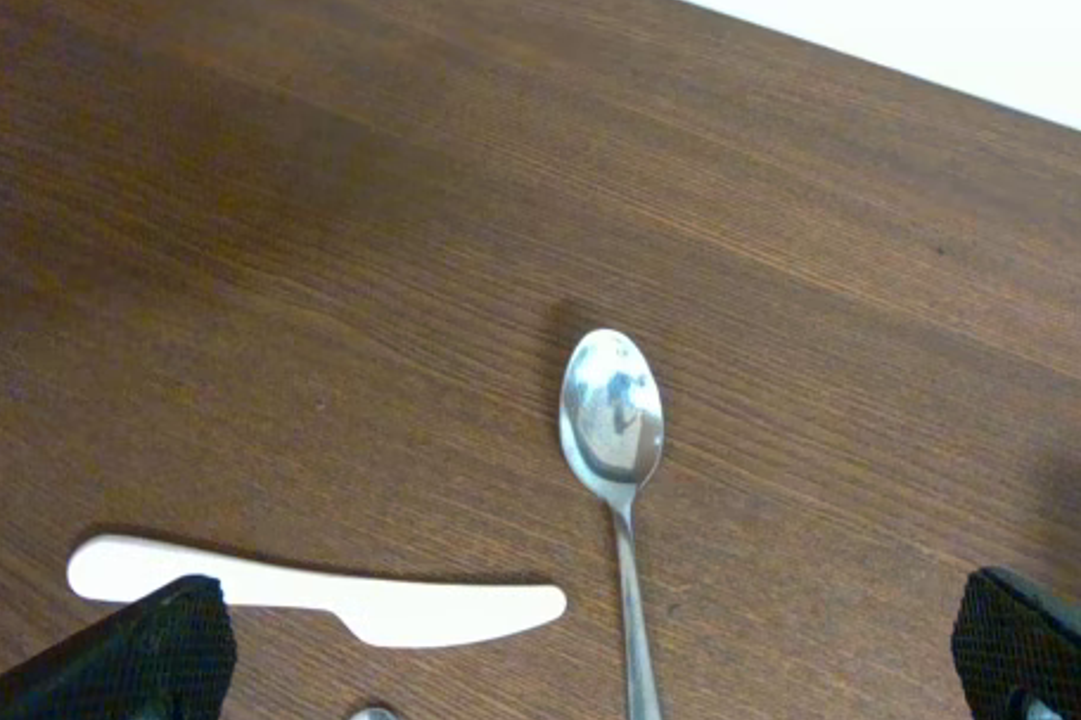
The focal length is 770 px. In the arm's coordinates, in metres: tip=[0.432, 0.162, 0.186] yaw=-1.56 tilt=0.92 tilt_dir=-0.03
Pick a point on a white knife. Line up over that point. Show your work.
White knife: pixel (404, 614)
Where the gripper would land: (565, 688)
Error right in the picture ~ -0.059 m
Error up in the picture ~ 0.024 m
Picture right, in the arm's axes = (cos(yaw), sin(yaw)) = (cos(-1.56), sin(-1.56)) = (0.011, -1.000)
Picture up, in the arm's axes = (-sin(yaw), cos(yaw)) = (1.000, 0.011)
Move = error right * picture right + error up * picture up = -0.059 * (0.011, -1.000) + 0.024 * (1.000, 0.011) = (0.023, 0.059) m
New position = tip + move = (0.432, 0.162) + (0.023, 0.059) = (0.455, 0.221) m
Distance to move = sqrt(0.023**2 + 0.059**2) = 0.063 m
Lined up before the move (within 0.02 m)? 0.063 >= 0.02, so no
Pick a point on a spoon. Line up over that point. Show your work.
Spoon: pixel (610, 396)
Where the gripper would land: (565, 688)
Error right in the picture ~ 0.014 m
Error up in the picture ~ 0.103 m
Picture right, in the arm's axes = (cos(yaw), sin(yaw)) = (cos(-1.56), sin(-1.56)) = (0.011, -1.000)
Picture up, in the arm's axes = (-sin(yaw), cos(yaw)) = (1.000, 0.011)
Move = error right * picture right + error up * picture up = 0.014 * (0.011, -1.000) + 0.103 * (1.000, 0.011) = (0.103, -0.013) m
New position = tip + move = (0.432, 0.162) + (0.103, -0.013) = (0.535, 0.149) m
Distance to move = sqrt(0.103**2 + (-0.013)**2) = 0.104 m
Lined up before the move (within 0.02 m)? 0.104 >= 0.02, so no
